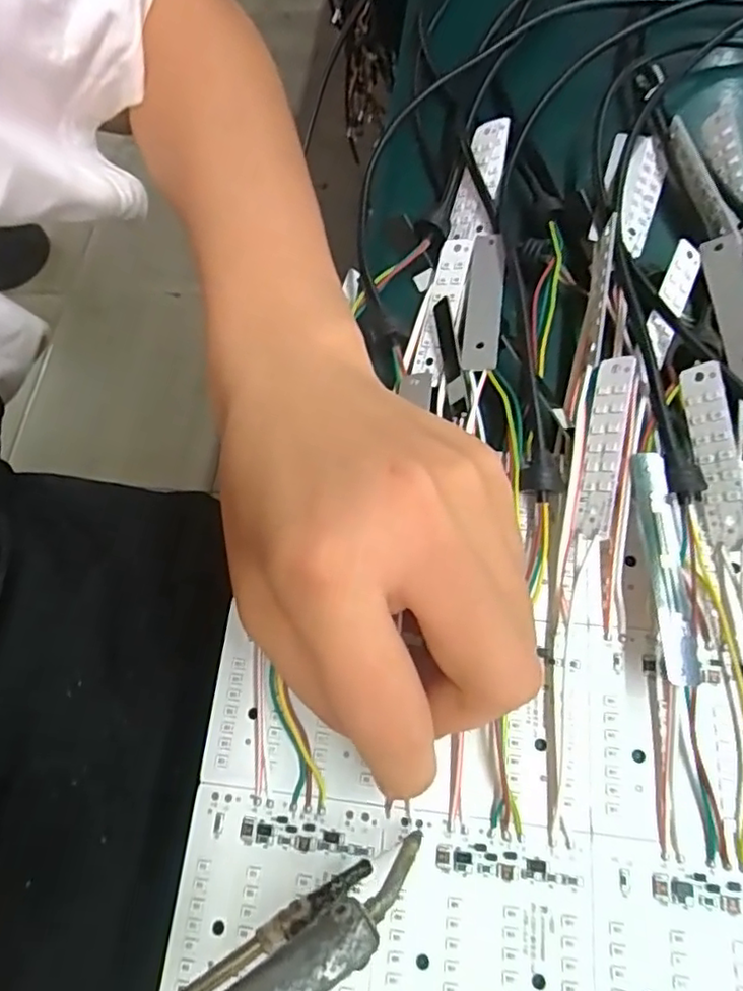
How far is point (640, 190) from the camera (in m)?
0.242
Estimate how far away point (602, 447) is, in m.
0.195
